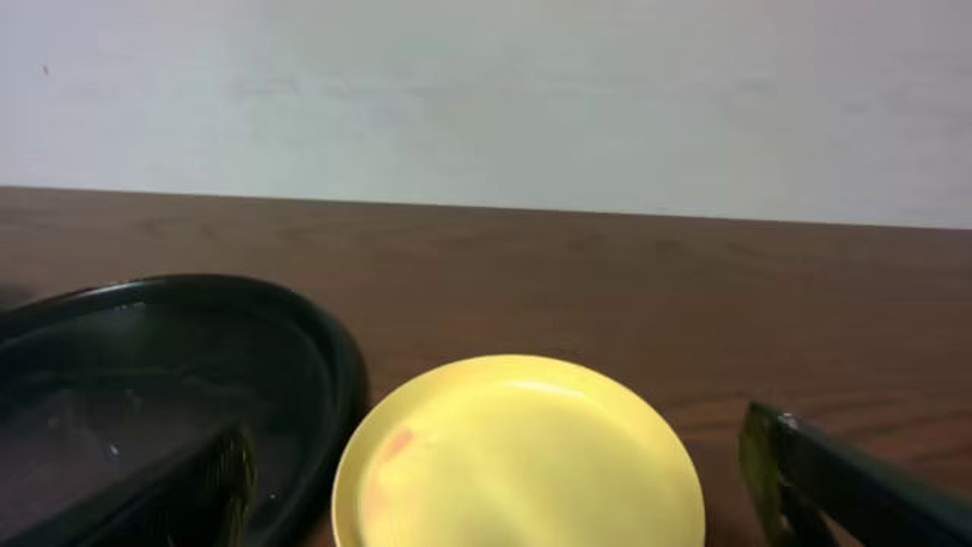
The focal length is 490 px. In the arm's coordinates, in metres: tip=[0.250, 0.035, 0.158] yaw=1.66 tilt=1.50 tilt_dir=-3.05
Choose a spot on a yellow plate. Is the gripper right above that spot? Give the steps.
Yellow plate: at (511, 455)
Where the gripper would land: below the image
Error right in the image ~ 0.012 m
Error up in the image ~ 0.135 m
Image right, in the arm's axes = (cos(yaw), sin(yaw)) = (cos(1.66), sin(1.66)) = (-0.089, 0.996)
Image up, in the arm's axes = (-sin(yaw), cos(yaw)) = (-0.996, -0.089)
Move = error right * image right + error up * image up = 0.012 * (-0.089, 0.996) + 0.135 * (-0.996, -0.089) = (-0.136, 0.000) m
Goal = tip + move = (0.250, 0.035) + (-0.136, 0.000) = (0.114, 0.035) m
Length of the move = sqrt((-0.136)**2 + 0.000**2) = 0.136 m
Lined up (within 0.02 m)? 0.136 >= 0.02, so no
